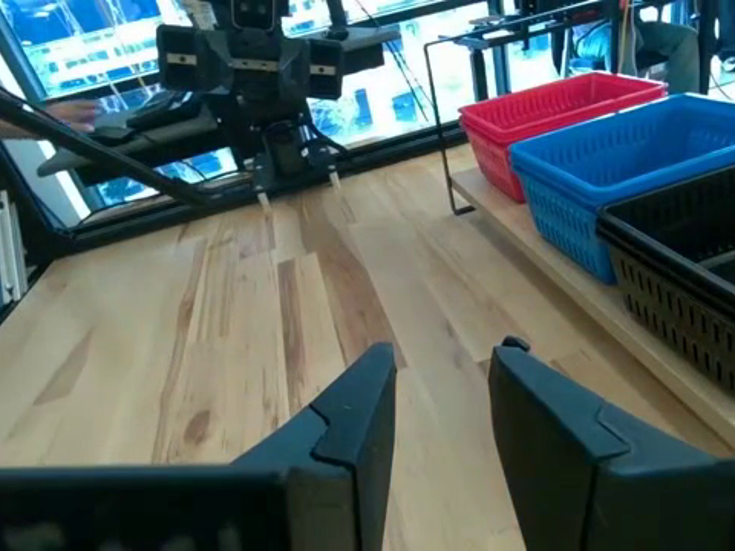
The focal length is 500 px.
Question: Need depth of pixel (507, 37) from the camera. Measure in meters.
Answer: It's roughly 2.25 meters from the lens.

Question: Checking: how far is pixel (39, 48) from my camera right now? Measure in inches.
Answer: Maybe 124 inches.

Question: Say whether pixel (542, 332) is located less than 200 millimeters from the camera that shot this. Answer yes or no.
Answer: no

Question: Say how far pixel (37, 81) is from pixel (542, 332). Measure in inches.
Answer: roughly 151 inches

